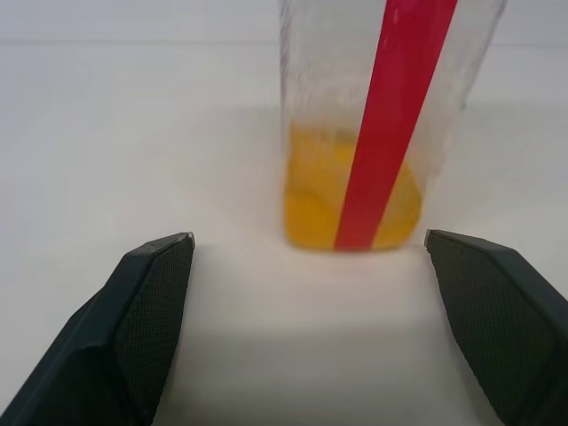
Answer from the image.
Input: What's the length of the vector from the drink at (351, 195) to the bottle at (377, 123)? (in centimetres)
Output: 2.0 cm or so.
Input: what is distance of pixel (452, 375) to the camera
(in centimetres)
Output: 8.4 cm, roughly.
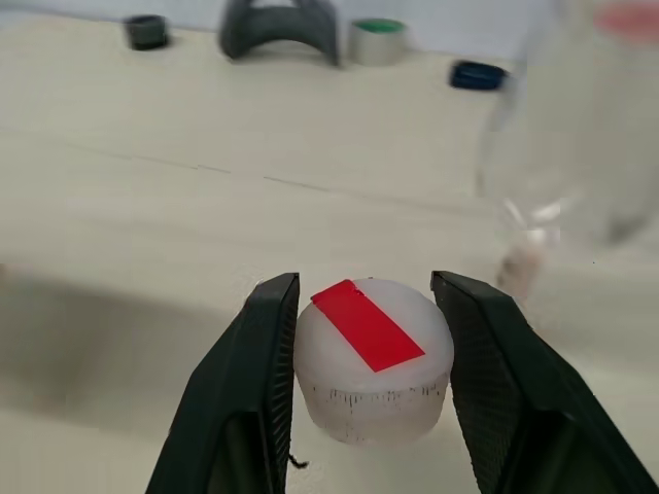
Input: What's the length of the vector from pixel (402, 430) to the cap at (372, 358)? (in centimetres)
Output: 1.7 cm or so.
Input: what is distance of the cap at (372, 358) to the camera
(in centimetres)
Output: 7.7 cm, roughly.
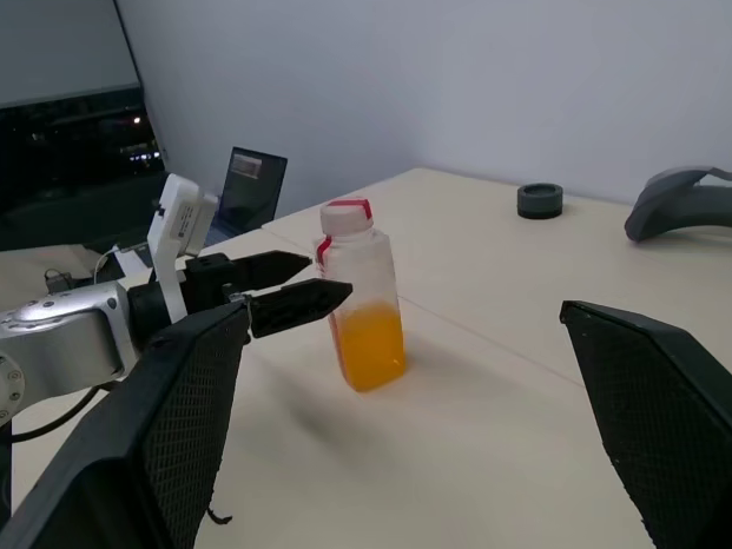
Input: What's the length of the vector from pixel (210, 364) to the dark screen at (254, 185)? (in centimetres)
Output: 104.2 cm or so.
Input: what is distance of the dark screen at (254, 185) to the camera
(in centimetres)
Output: 107.0 cm, roughly.
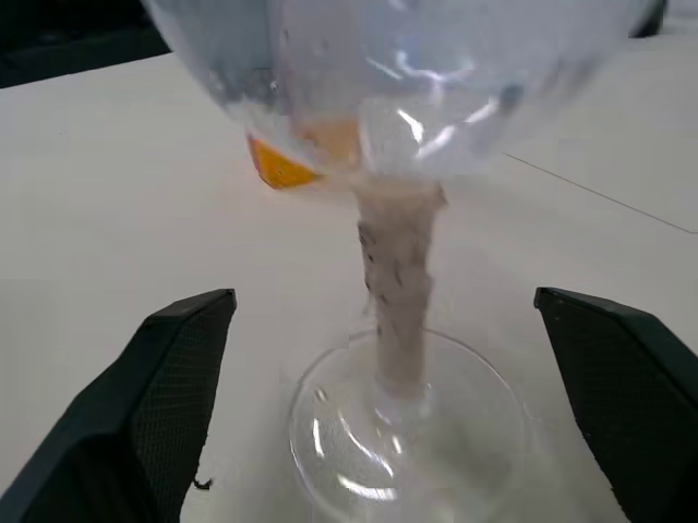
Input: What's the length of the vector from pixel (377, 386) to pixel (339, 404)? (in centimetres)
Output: 1.2 cm or so.
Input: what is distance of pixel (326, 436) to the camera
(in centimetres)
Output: 12.0 cm, roughly.
